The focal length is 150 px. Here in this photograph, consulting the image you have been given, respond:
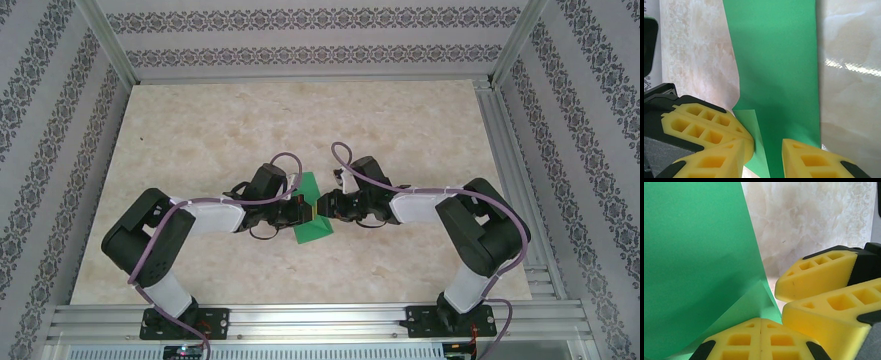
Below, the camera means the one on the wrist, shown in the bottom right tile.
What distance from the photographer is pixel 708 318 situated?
0.092 m

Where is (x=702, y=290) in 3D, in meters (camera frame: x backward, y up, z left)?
(-0.090, -0.011, 0.036)

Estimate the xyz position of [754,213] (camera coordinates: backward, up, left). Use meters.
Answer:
(-0.112, 0.046, 0.004)

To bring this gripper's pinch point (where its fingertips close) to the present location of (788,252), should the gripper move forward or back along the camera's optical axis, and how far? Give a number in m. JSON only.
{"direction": "forward", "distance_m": 0.057}

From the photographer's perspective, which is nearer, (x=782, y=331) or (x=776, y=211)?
(x=782, y=331)

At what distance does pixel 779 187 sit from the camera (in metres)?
0.128

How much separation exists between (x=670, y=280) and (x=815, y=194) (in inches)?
7.08

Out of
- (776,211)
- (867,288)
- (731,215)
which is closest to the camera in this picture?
(867,288)

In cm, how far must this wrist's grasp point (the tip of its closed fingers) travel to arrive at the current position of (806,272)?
4.6

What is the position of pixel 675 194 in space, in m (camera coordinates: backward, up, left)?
(-0.072, 0.039, 0.042)

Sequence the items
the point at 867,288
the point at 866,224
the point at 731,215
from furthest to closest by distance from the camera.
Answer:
the point at 866,224
the point at 731,215
the point at 867,288

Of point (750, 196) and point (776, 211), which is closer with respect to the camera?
point (750, 196)

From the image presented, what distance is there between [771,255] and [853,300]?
0.078 m

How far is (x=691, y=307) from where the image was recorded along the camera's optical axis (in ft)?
0.281

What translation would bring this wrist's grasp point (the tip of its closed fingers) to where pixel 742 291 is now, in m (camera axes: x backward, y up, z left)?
(-0.018, 0.019, 0.014)

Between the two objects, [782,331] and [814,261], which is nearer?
[782,331]

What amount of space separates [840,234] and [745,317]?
242mm

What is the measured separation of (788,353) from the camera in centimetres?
5.7

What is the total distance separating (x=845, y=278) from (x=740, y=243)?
80 mm

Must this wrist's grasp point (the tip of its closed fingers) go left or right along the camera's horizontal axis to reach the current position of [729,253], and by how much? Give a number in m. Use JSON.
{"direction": "left", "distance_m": 0.022}

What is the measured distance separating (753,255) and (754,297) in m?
0.037

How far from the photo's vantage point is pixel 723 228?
9.4cm

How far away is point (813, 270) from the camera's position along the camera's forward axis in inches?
3.91

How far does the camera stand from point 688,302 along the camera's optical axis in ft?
0.278

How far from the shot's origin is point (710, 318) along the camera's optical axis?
93 millimetres

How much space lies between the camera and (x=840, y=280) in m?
0.105

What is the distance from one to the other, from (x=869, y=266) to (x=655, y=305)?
135 mm
